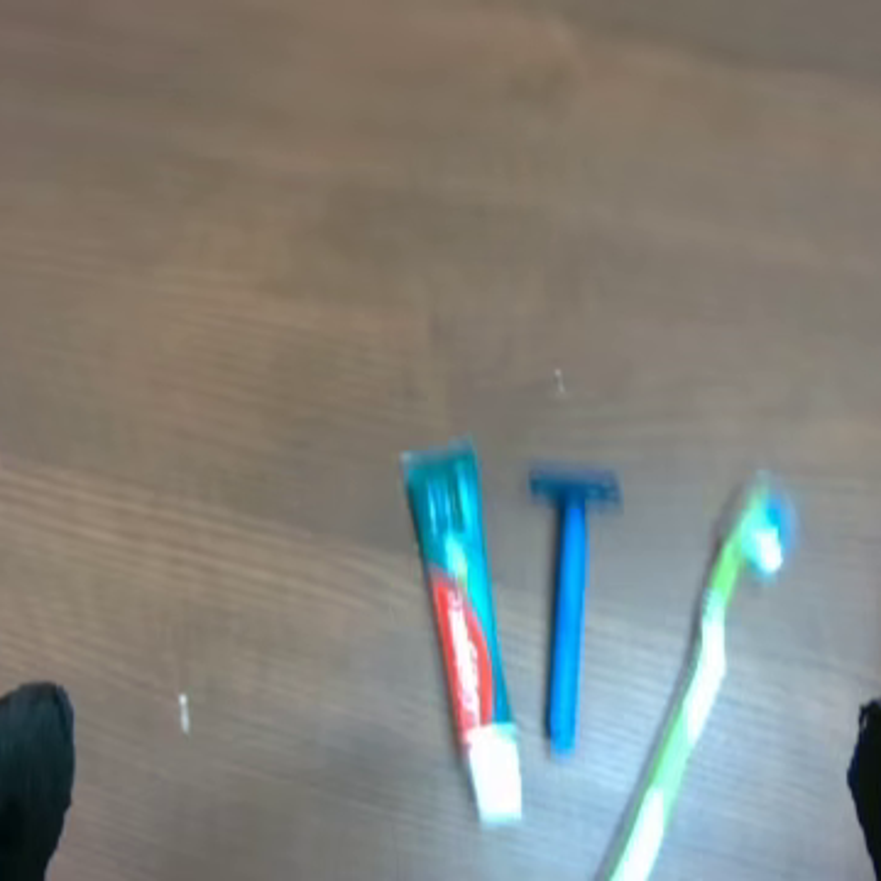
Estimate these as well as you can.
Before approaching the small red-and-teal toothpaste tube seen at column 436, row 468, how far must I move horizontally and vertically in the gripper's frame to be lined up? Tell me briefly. It's 0.014 metres left and 0.091 metres down.
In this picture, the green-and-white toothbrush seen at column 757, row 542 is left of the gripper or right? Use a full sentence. To line up with the green-and-white toothbrush seen at column 757, row 542, the gripper must shift right.
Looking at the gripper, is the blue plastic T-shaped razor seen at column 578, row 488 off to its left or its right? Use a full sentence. With the gripper as reference, the blue plastic T-shaped razor seen at column 578, row 488 sits to the right.
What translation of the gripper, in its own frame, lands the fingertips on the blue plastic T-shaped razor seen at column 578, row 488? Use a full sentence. It's 0.048 metres right, 0.101 metres down and 0.236 metres forward in the gripper's frame.
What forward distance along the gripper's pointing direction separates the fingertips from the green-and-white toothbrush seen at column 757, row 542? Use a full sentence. Counting only the direction the gripper points, the green-and-white toothbrush seen at column 757, row 542 is ahead of the jaw tips by 0.218 metres.
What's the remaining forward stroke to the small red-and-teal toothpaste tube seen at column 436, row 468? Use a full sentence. Projected onto the approach axis, the distance from the fingertips to the small red-and-teal toothpaste tube seen at column 436, row 468 comes to 0.236 metres.
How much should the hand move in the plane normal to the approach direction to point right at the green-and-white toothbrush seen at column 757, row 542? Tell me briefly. Move the gripper 0.124 metres right and 0.117 metres down.
